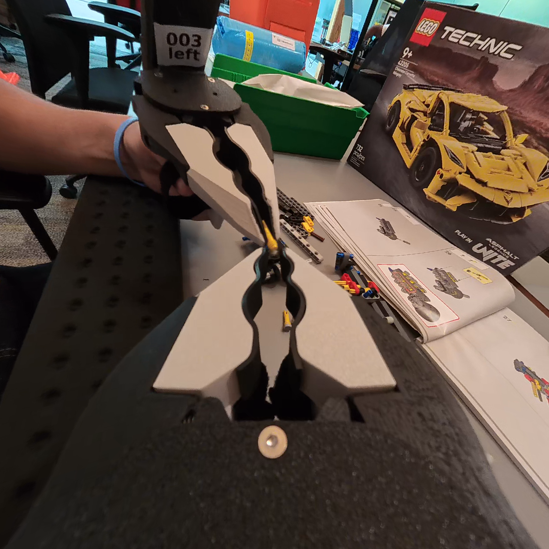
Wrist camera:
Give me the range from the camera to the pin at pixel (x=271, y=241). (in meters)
Maybe 0.149 meters.
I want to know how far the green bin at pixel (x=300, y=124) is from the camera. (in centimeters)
I'd say 47.0 centimeters.
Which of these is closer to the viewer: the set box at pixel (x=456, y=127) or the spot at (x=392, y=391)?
The spot at (x=392, y=391) is in front.
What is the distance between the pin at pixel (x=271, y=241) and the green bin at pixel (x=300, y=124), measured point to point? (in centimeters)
About 42.4 centimeters apart.
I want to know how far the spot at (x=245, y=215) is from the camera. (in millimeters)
Roughly 146 millimeters from the viewpoint.
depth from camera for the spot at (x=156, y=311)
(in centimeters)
I'd estimate 19.1 centimeters.
